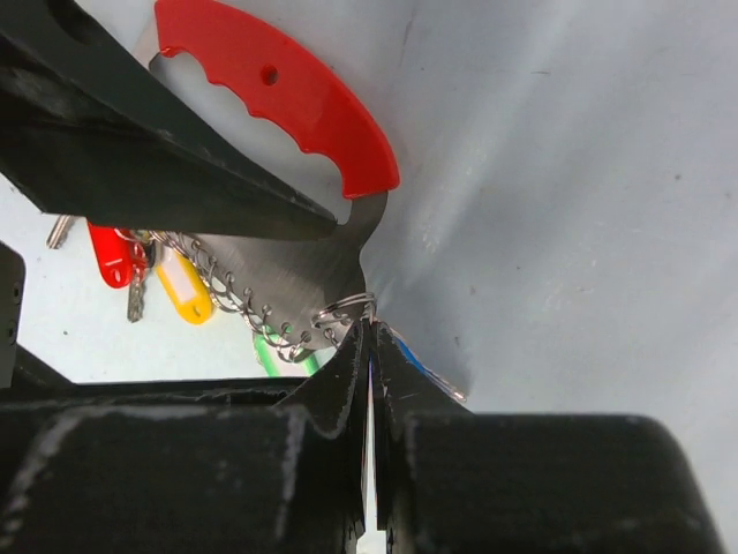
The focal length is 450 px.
In the comparison between the spot at (188, 224) and the spot at (157, 373), the closer to the camera is the spot at (188, 224).
Looking through the camera, the spot at (170, 197) is about 0.11 metres away.
From the lens, the spot at (332, 420) is about 0.07 metres away.
Measured point to point, the spot at (157, 373) and the spot at (188, 224) are 0.13 metres apart.
